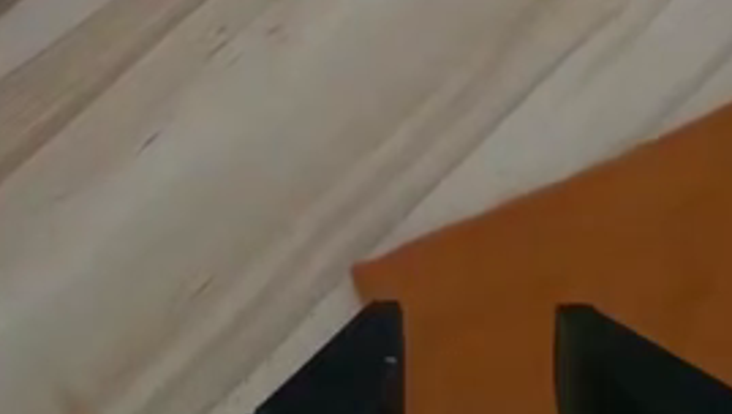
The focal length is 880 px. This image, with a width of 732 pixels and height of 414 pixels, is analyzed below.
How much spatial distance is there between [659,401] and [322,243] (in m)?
0.242

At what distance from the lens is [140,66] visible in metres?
0.333

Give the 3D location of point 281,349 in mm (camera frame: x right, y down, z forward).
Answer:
(-29, 49, 306)

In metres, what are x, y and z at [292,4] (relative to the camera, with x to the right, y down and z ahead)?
(-0.028, -0.078, 0.338)

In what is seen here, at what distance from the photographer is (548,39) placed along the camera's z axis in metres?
0.333

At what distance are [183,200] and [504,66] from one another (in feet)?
0.421

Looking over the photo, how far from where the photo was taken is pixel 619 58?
33.0cm

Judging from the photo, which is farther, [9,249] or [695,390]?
[9,249]

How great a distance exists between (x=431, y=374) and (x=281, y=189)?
0.282ft

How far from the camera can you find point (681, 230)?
1.010 feet

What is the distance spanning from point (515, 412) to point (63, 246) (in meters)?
0.167

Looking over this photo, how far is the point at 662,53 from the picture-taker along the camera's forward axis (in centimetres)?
33.1

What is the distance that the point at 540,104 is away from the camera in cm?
32.6

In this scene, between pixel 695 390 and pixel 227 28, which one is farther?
pixel 227 28

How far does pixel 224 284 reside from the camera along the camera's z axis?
312 mm

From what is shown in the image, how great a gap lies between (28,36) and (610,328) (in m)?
0.295

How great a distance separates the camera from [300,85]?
1.082ft

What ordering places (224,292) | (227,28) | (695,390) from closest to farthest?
(695,390), (224,292), (227,28)

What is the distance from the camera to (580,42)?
332 millimetres

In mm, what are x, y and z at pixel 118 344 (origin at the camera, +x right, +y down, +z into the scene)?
(-85, 47, 308)

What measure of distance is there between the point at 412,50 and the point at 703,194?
119mm

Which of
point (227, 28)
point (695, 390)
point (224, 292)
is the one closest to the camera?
point (695, 390)
